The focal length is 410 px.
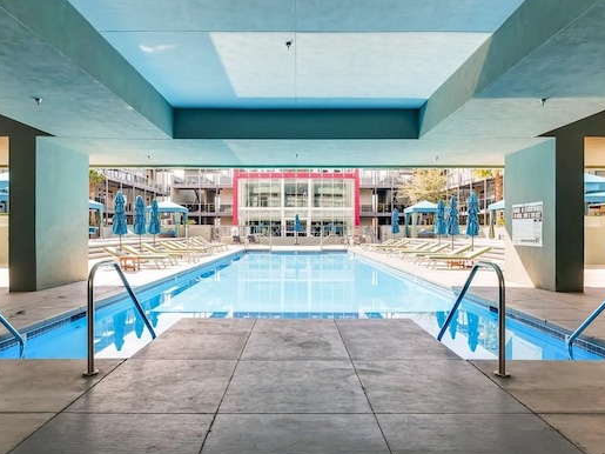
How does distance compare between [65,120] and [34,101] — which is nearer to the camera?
[34,101]

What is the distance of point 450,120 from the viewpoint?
6.91 m

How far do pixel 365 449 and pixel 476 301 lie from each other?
633cm

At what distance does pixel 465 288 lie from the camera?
4.39m

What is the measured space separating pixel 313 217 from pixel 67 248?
29827 millimetres

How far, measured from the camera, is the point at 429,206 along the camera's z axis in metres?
26.8

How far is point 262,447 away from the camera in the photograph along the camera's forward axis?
234 centimetres

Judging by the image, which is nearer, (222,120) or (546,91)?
(546,91)

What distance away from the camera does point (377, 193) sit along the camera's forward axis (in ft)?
154

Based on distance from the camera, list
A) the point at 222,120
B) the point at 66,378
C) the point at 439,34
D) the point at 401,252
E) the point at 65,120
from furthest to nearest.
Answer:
the point at 401,252, the point at 222,120, the point at 65,120, the point at 439,34, the point at 66,378

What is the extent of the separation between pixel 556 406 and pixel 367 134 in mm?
6398

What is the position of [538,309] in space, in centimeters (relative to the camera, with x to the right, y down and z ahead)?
(366, 129, 645)

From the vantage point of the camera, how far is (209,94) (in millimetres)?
7553

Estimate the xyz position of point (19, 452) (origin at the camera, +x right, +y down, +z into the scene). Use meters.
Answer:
(-1.58, 1.25, 2.26)

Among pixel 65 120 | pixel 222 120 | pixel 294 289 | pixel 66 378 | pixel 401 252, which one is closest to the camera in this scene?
pixel 66 378

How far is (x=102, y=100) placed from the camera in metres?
5.80

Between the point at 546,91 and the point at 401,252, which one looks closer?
the point at 546,91

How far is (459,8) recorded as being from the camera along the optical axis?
4619mm

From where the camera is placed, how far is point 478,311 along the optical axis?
7.63 m

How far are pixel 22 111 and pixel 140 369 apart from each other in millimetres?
4882

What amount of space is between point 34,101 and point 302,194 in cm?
3312

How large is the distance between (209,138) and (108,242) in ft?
53.1

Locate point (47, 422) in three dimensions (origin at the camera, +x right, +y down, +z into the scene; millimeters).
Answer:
(-1637, 1256, 2612)
